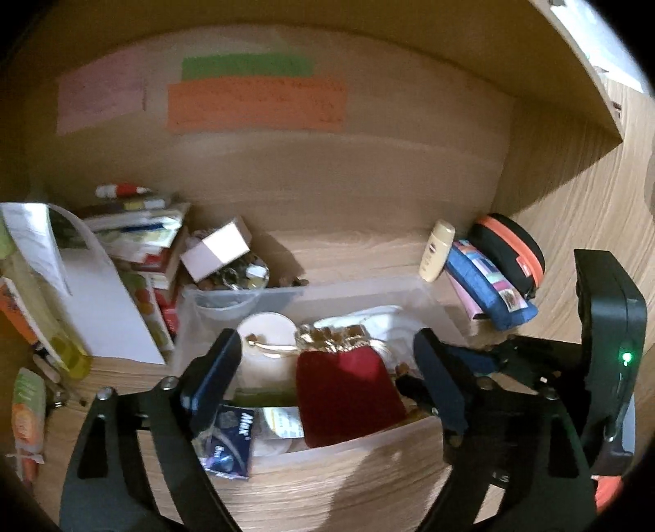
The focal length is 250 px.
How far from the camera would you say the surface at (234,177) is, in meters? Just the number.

0.267

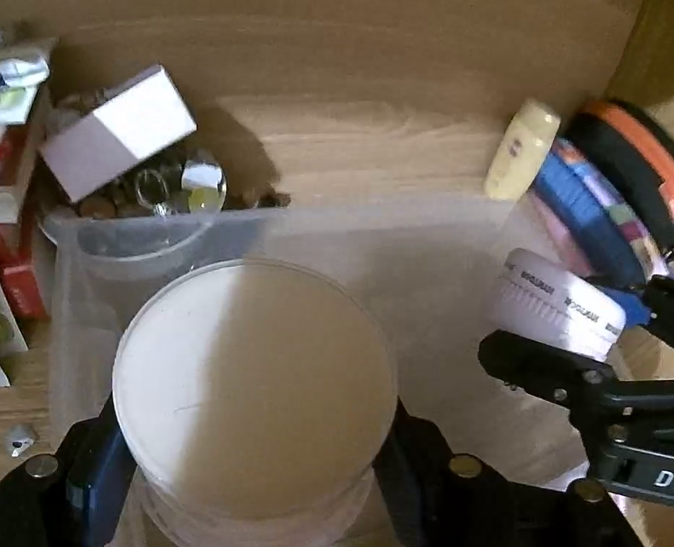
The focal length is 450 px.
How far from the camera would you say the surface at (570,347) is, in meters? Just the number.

0.150

